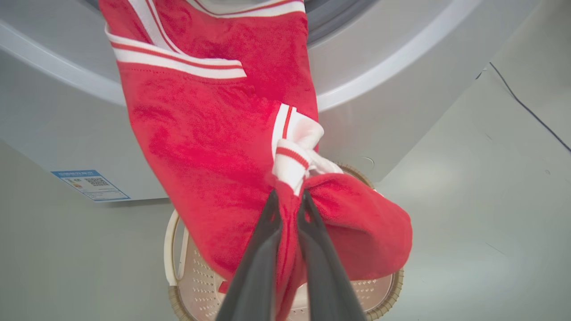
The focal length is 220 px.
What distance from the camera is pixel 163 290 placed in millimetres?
336

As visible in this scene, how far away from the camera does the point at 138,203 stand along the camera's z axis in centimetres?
38.8

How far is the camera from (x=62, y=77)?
0.665 feet

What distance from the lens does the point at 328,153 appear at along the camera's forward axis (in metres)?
0.36

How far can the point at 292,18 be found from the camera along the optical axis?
17.7 centimetres

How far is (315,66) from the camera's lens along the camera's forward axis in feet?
0.79

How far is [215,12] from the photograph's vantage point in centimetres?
17.2

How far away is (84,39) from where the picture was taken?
0.18m
